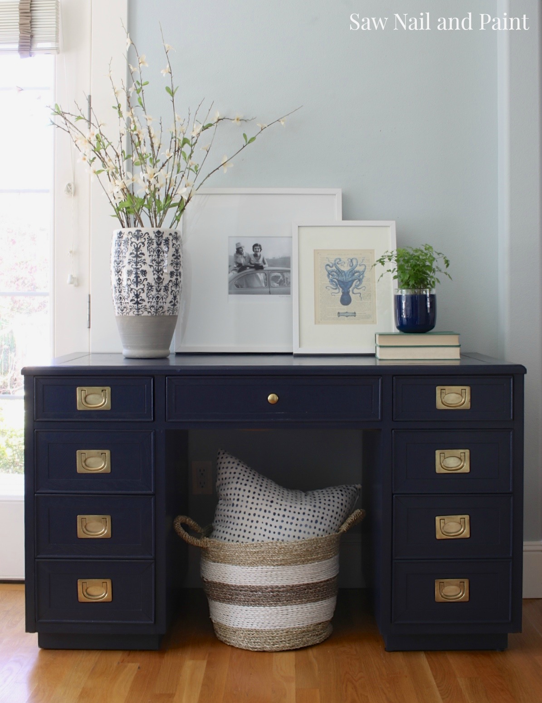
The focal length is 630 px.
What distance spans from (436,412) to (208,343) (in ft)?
2.60

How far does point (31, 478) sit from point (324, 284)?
1.07 m

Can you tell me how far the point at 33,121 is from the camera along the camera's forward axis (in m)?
2.23

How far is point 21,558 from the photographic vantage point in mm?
2225

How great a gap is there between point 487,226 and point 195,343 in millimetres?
1079

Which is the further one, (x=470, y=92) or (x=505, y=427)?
(x=470, y=92)

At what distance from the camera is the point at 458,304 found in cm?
219

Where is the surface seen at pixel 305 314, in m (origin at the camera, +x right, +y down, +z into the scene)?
(0.11, -0.12, 2.07)

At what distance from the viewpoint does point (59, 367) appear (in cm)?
171

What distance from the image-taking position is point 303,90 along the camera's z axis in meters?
2.15

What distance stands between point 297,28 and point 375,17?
268mm

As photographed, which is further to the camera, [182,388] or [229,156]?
[229,156]

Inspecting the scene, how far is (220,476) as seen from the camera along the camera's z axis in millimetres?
1932

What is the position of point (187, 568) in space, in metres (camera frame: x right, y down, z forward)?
(-0.29, 0.75, 2.19)

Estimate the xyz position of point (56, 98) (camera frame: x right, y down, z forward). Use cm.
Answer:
(-73, -86, 216)

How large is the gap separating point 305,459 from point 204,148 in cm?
111

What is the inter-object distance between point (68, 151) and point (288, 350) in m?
1.02

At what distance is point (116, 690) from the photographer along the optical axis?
1592 mm

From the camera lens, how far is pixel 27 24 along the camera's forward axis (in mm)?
2117

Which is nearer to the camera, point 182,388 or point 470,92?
point 182,388

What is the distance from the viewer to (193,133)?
202 cm
